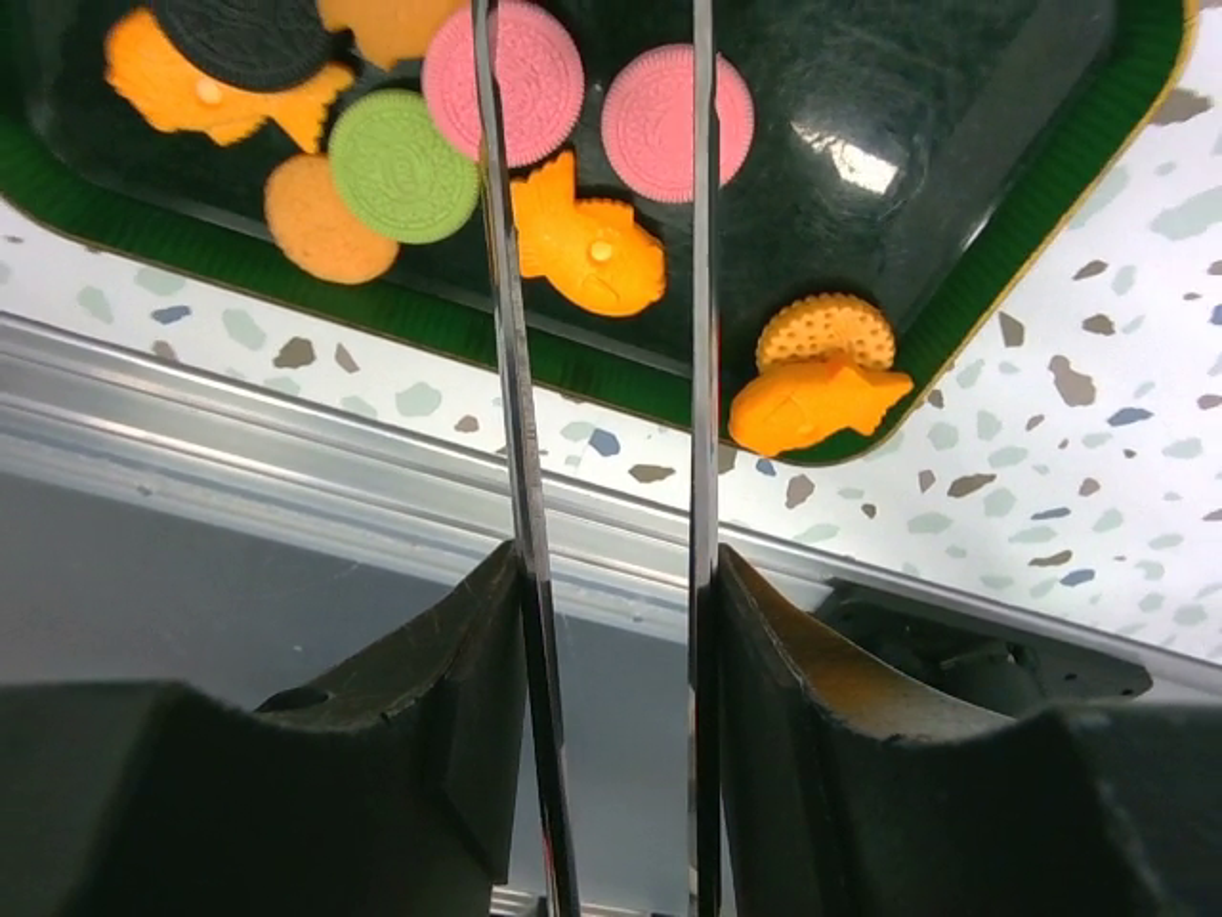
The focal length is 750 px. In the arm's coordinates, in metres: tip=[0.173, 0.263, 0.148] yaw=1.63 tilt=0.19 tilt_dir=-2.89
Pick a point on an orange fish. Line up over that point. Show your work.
Orange fish: at (587, 247)
Where the gripper would land: (636, 284)
Error right in the picture: about -0.016 m
Error up in the picture: about 0.012 m
Picture right, in the arm's axes = (cos(yaw), sin(yaw)) = (cos(1.63), sin(1.63)) = (-0.059, 0.998)
Picture up, in the arm's axes = (-sin(yaw), cos(yaw)) = (-0.998, -0.059)
Move = error right * picture right + error up * picture up = -0.016 * (-0.059, 0.998) + 0.012 * (-0.998, -0.059) = (-0.011, -0.017) m
Target = tip + move = (0.173, 0.263) + (-0.011, -0.017) = (0.162, 0.246) m
Distance to move = sqrt((-0.011)^2 + (-0.017)^2) = 0.02025 m
Lined up already (within 0.02 m)? 0.02025 >= 0.02, so no
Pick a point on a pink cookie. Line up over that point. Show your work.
Pink cookie: at (541, 77)
Where the gripper would land: (636, 284)
Error right in the picture: about -0.026 m
Error up in the picture: about 0.061 m
Picture right, in the arm's axes = (cos(yaw), sin(yaw)) = (cos(1.63), sin(1.63)) = (-0.059, 0.998)
Picture up, in the arm's axes = (-sin(yaw), cos(yaw)) = (-0.998, -0.059)
Move = error right * picture right + error up * picture up = -0.026 * (-0.059, 0.998) + 0.061 * (-0.998, -0.059) = (-0.059, -0.030) m
Target = tip + move = (0.173, 0.263) + (-0.059, -0.030) = (0.114, 0.233) m
Distance to move = sqrt((-0.059)^2 + (-0.030)^2) = 0.066 m
Lined up already (within 0.02 m)? 0.066 >= 0.02, so no
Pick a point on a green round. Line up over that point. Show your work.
Green round: at (409, 186)
Where the gripper would land: (636, 284)
Error right in the picture: about -0.069 m
Error up in the picture: about 0.030 m
Picture right, in the arm's axes = (cos(yaw), sin(yaw)) = (cos(1.63), sin(1.63)) = (-0.059, 0.998)
Picture up, in the arm's axes = (-sin(yaw), cos(yaw)) = (-0.998, -0.059)
Move = error right * picture right + error up * picture up = -0.069 * (-0.059, 0.998) + 0.030 * (-0.998, -0.059) = (-0.026, -0.071) m
Target = tip + move = (0.173, 0.263) + (-0.026, -0.071) = (0.147, 0.192) m
Distance to move = sqrt((-0.026)^2 + (-0.071)^2) = 0.076 m
Lined up already (within 0.02 m)? 0.076 >= 0.02, so no
